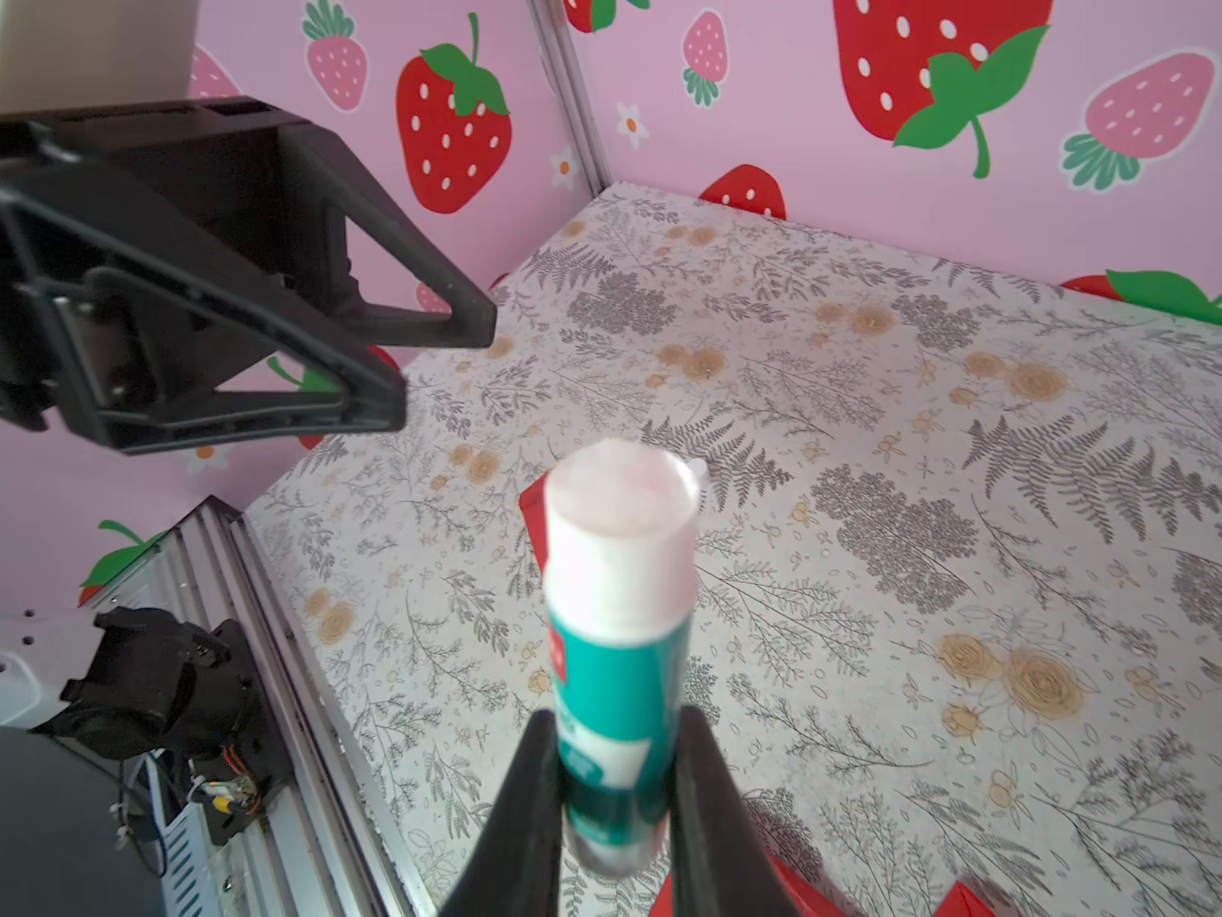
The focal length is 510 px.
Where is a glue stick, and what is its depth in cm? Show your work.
Pixel: (614, 785)
Edge pixels: (551, 658), (685, 659)
Apparent span = √((685 - 551)² + (659 - 658)²) = 134 px
True span ≈ 1.8 cm
Depth = focal length × true span / apparent span = 510 × 1.8 / 134 = 6.9 cm
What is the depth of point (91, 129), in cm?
12.5
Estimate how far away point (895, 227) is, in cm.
54.8
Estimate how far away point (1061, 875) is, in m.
0.264
